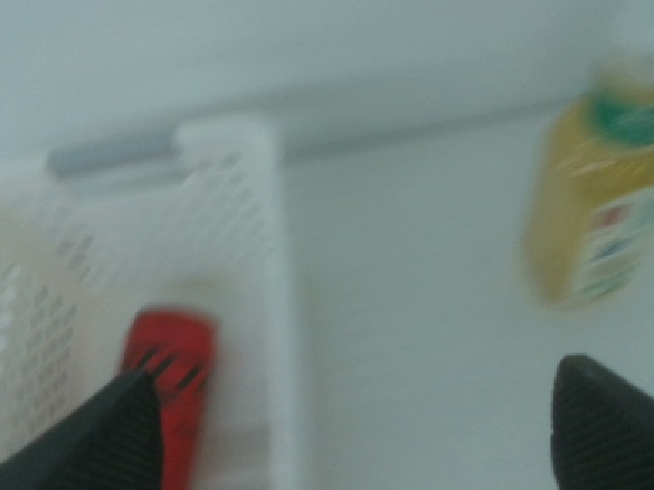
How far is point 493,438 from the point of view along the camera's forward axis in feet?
1.273

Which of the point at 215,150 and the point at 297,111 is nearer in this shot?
the point at 215,150

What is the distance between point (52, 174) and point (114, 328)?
13.0 centimetres

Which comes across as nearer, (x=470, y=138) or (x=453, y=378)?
(x=453, y=378)

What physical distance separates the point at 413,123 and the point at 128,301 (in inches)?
9.92

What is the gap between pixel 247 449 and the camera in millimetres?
396

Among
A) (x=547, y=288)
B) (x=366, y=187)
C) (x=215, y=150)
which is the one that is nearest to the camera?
(x=215, y=150)

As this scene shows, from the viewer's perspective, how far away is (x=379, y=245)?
0.461m

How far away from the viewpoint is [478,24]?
1.384 feet

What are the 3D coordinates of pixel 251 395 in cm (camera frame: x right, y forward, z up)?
(-4.8, 41.2, -9.6)

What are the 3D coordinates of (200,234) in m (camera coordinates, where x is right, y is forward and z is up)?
(-0.083, 0.424, 0.007)

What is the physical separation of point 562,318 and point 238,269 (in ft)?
0.721

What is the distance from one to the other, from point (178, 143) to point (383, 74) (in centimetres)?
16.6

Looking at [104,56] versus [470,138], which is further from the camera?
[470,138]

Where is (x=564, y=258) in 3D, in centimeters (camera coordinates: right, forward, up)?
(13.8, 37.3, -0.8)

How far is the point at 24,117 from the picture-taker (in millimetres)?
442

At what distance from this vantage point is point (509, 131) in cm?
50.0

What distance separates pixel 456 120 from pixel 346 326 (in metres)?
0.192

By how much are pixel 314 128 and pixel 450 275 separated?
0.155 metres

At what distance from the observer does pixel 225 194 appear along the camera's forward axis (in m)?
0.392

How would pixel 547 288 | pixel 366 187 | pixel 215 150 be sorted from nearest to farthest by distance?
1. pixel 215 150
2. pixel 547 288
3. pixel 366 187

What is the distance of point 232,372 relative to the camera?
0.421 meters

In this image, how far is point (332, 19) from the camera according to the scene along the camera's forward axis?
1.311 feet
